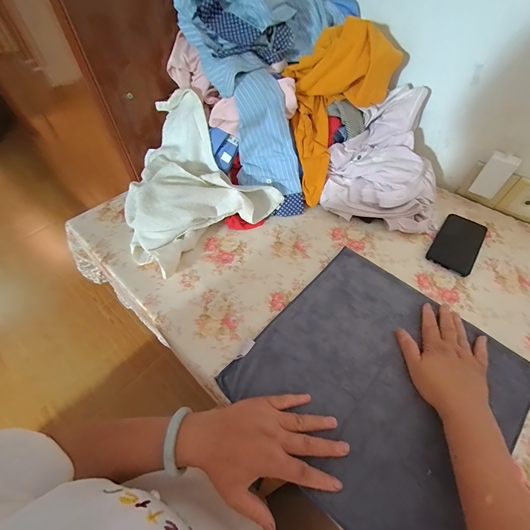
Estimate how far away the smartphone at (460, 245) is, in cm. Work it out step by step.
Edges: (470, 220), (446, 269)
True span parallel to the image plane ~ 11.2 cm
Apparent span = sqrt((470 - 446)**2 + (269 - 220)**2) = 55 px
Focal length ~ 260 px
Distance from the camera = focal length * true span / apparent span = 260 * 11.2 / 55 = 52.9 cm
